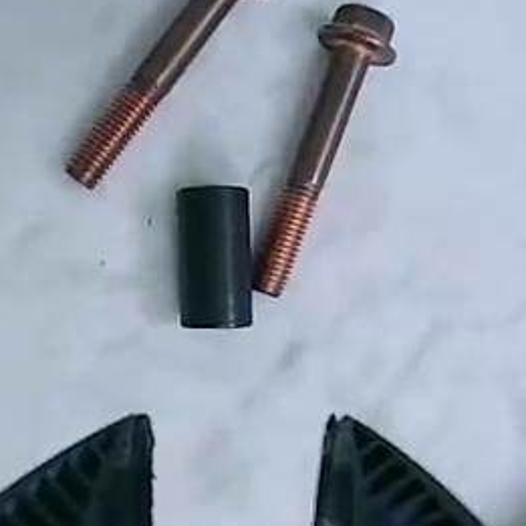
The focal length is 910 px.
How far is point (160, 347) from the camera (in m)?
0.231
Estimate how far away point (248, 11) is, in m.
0.236
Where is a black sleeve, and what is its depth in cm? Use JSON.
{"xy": [216, 256], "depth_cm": 22.0}
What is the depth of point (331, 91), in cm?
23.1
